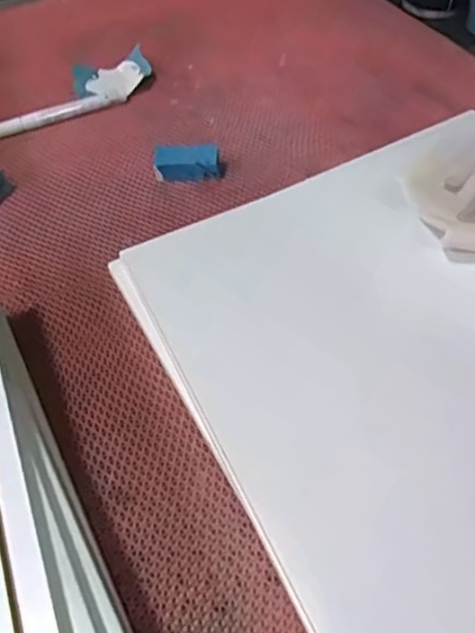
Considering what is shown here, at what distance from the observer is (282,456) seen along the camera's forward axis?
37.5 cm

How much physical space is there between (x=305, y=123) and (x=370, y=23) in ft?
0.674

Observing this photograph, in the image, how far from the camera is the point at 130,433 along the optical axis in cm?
39.7

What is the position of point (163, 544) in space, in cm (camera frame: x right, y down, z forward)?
(-4.5, 13.8, 34.7)

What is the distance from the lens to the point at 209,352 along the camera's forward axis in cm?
41.3

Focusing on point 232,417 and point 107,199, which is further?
point 107,199

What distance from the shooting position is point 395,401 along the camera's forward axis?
15.60 inches

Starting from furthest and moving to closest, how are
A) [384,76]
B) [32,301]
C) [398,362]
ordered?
[384,76], [32,301], [398,362]

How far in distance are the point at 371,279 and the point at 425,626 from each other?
22.9 cm

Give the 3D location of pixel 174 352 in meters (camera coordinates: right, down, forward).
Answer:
(-0.045, 0.026, 0.412)

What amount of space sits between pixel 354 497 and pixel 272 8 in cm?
62.8

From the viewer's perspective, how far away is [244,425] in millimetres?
383

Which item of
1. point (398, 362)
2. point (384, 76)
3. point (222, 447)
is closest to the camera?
point (222, 447)

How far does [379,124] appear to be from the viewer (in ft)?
1.954

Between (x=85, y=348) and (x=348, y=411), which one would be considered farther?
(x=85, y=348)

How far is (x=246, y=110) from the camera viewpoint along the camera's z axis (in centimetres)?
61.4

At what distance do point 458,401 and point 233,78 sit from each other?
44.3 centimetres

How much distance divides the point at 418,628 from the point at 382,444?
11.2cm

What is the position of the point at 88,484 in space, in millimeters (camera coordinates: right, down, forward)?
(-97, 109, 373)

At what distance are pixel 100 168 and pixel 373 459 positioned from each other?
38.8cm

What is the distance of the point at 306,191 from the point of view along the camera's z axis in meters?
0.492

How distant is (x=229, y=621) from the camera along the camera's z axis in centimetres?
31.8

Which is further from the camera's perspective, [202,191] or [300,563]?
[202,191]
